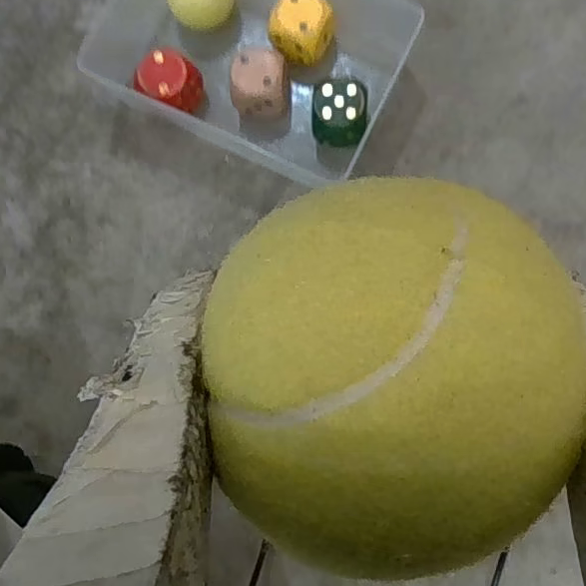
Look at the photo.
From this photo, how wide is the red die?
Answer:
6.2 cm
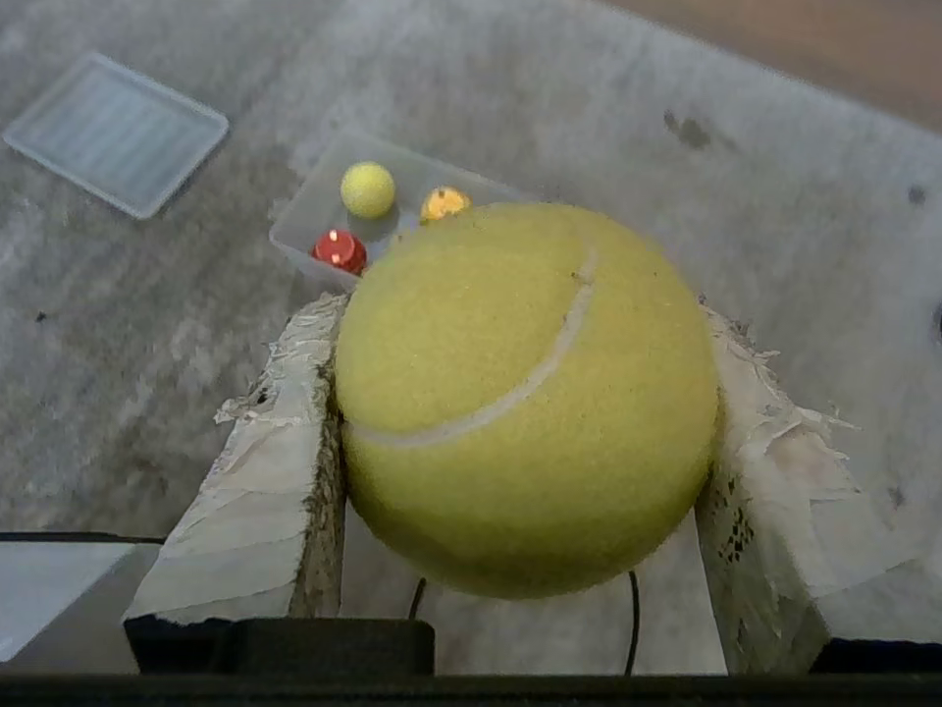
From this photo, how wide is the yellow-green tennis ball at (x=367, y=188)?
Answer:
6.6 cm
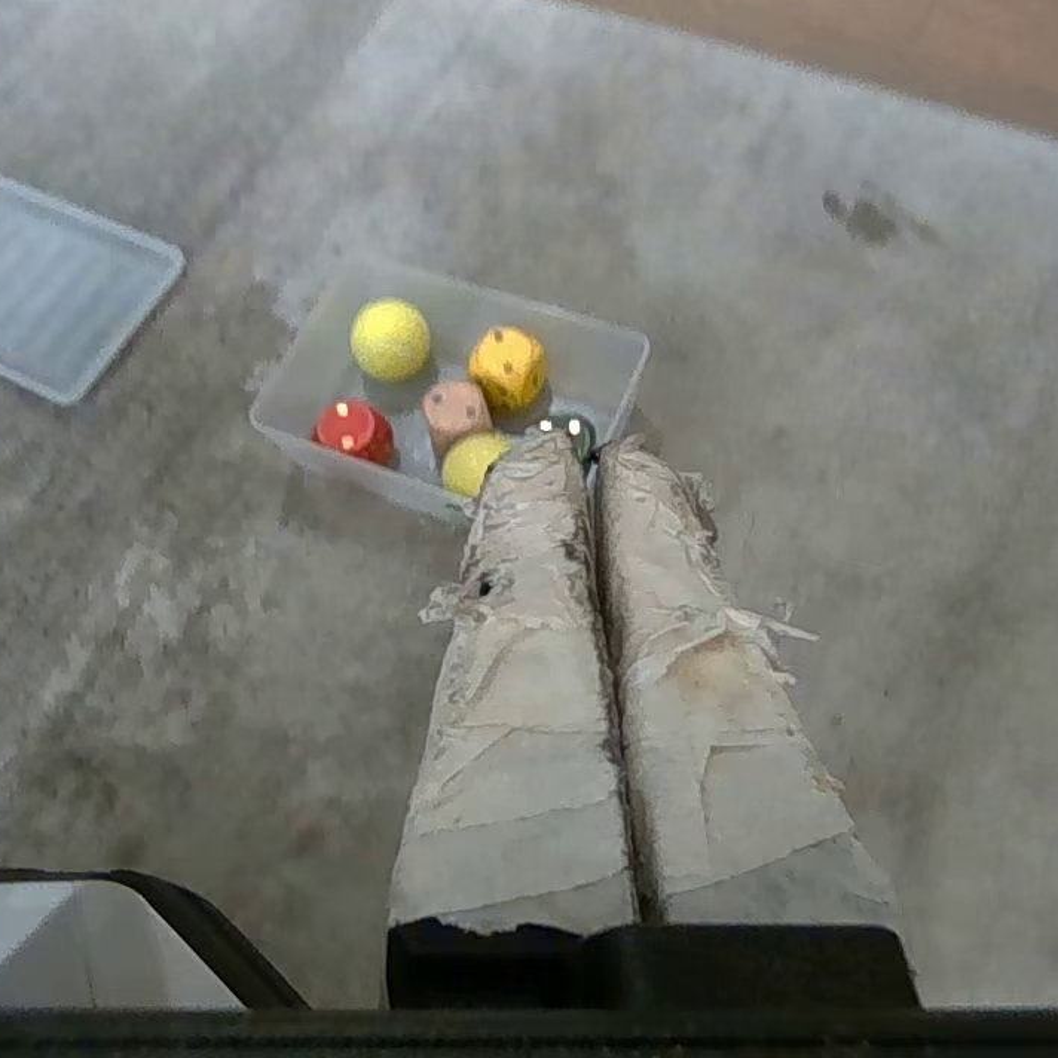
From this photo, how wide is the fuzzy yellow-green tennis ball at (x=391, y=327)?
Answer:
6.5 cm
